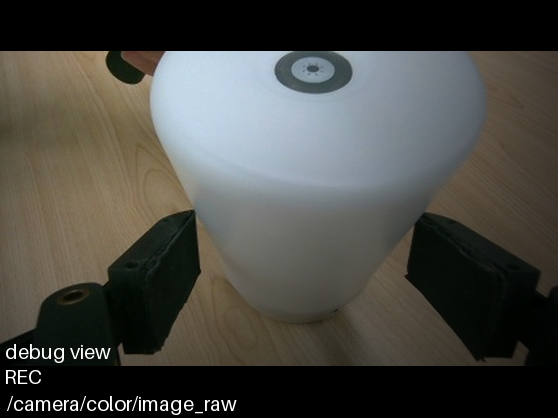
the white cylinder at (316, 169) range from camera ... 5.5 centimeters
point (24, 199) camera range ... 20.0 centimeters
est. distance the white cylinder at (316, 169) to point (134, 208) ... 17.3 centimeters
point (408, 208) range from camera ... 6.2 centimeters
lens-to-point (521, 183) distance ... 19.4 centimeters
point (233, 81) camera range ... 6.6 centimeters
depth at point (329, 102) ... 6.3 centimeters
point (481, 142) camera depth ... 21.5 centimeters
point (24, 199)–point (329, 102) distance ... 23.5 centimeters
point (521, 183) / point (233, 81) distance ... 21.9 centimeters
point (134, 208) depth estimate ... 19.3 centimeters
